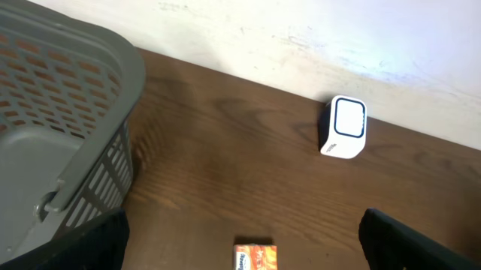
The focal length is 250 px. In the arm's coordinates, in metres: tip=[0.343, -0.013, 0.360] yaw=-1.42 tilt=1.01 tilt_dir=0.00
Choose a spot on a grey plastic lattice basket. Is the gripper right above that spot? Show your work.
Grey plastic lattice basket: at (91, 72)
Where the gripper would land: (189, 265)
Gap right in the image ≈ -0.148 m
Gap up in the image ≈ 0.188 m
Image right, in the arm's axes = (cos(yaw), sin(yaw)) = (cos(-1.42), sin(-1.42)) = (0.150, -0.989)
Image up, in the arm's axes = (-sin(yaw), cos(yaw)) = (0.989, 0.150)
Move = gap right * image right + gap up * image up = -0.148 * (0.150, -0.989) + 0.188 * (0.989, 0.150) = (0.164, 0.175) m
New position = tip + move = (0.343, -0.013) + (0.164, 0.175) = (0.507, 0.162) m
Distance to move = sqrt(0.164^2 + 0.175^2) = 0.240 m
Lined up (within 0.02 m)? 0.240 >= 0.02, so no
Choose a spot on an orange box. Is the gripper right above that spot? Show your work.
Orange box: at (256, 257)
Where the gripper would land: (189, 265)
Gap right in the image ≈ 0.106 m
Gap up in the image ≈ 0.012 m
Image right, in the arm's axes = (cos(yaw), sin(yaw)) = (cos(-1.42), sin(-1.42)) = (0.150, -0.989)
Image up, in the arm's axes = (-sin(yaw), cos(yaw)) = (0.989, 0.150)
Move = gap right * image right + gap up * image up = 0.106 * (0.150, -0.989) + 0.012 * (0.989, 0.150) = (0.028, -0.103) m
New position = tip + move = (0.343, -0.013) + (0.028, -0.103) = (0.371, -0.116) m
Distance to move = sqrt(0.028^2 + (-0.103)^2) = 0.107 m
Lined up (within 0.02 m)? 0.107 >= 0.02, so no
